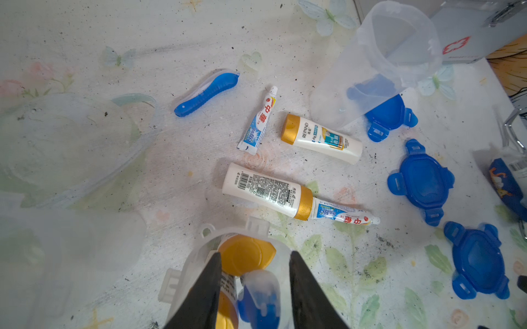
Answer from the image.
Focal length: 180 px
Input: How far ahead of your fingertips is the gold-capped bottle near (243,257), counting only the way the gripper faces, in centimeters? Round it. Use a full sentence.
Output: Along the tool axis, the gold-capped bottle near (243,257) sits beyond the tool tip by 2 centimeters.
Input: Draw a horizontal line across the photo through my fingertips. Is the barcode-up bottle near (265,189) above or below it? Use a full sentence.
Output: The barcode-up bottle near (265,189) appears above the fingertips in the photo.
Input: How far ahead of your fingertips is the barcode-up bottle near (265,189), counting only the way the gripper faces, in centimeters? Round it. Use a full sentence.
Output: Along the tool axis, the barcode-up bottle near (265,189) sits beyond the tool tip by 13 centimeters.
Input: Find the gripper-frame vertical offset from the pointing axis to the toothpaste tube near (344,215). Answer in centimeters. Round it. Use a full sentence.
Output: For the arm to point straight at the toothpaste tube near (344,215), its up/down shift in the gripper frame is 9 centimeters down.
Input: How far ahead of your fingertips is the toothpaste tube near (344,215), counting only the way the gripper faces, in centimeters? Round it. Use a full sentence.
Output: Along the tool axis, the toothpaste tube near (344,215) sits beyond the tool tip by 13 centimeters.
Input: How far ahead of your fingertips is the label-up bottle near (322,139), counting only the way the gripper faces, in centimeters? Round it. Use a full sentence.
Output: Along the tool axis, the label-up bottle near (322,139) sits beyond the tool tip by 18 centimeters.
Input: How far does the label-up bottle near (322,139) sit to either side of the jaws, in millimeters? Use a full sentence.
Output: The lateral shift required before the jaws line up with the label-up bottle near (322,139) is 90 millimeters to the right.
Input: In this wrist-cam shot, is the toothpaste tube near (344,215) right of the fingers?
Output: yes
